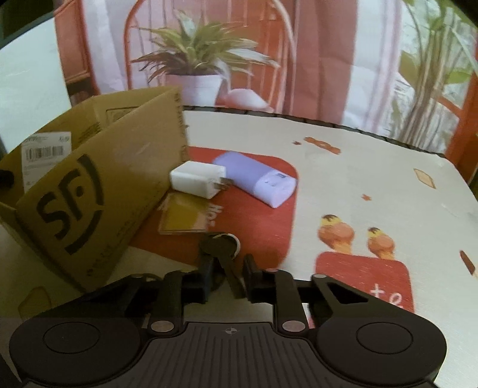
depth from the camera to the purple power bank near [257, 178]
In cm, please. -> The purple power bank near [257, 178] sits about 22.0 cm away.
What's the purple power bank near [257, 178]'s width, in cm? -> About 3.7 cm across.
